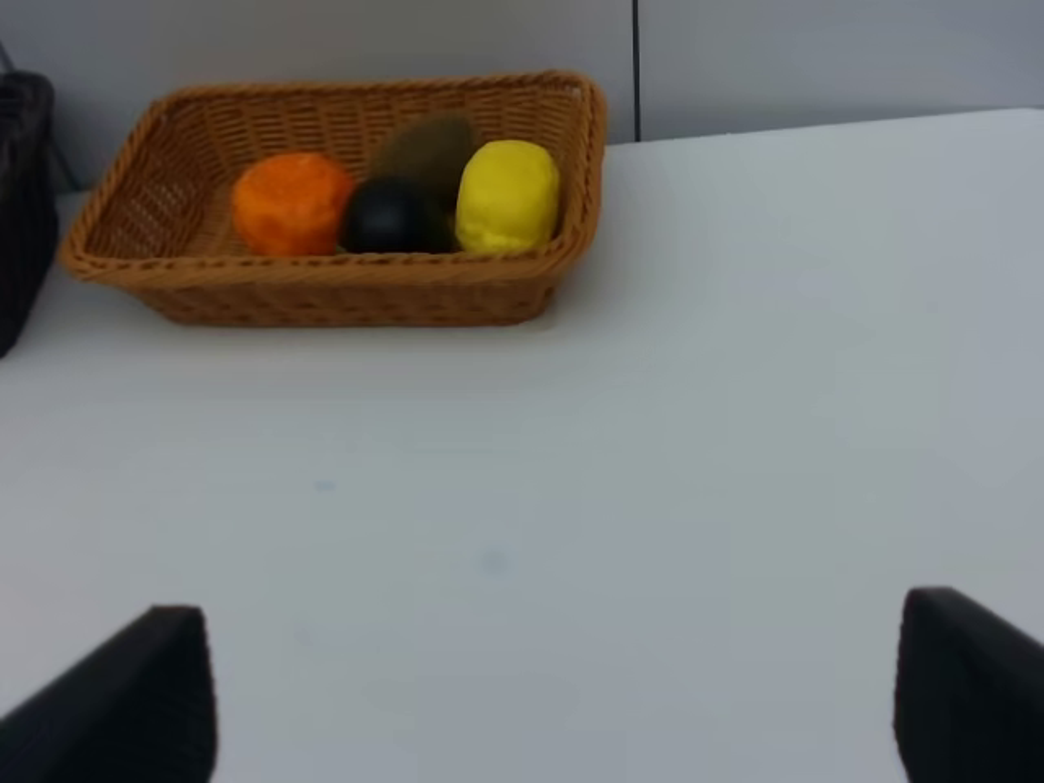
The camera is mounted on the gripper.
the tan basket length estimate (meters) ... 0.292
